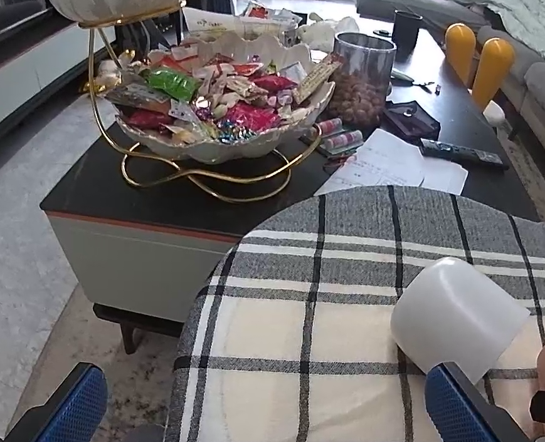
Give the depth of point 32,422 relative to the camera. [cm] 6.7 centimeters
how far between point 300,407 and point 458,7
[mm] 2401 millimeters
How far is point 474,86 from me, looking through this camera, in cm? 105.7 centimeters
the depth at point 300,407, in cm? 19.7 centimeters
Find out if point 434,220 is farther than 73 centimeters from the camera no
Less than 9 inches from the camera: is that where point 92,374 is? yes
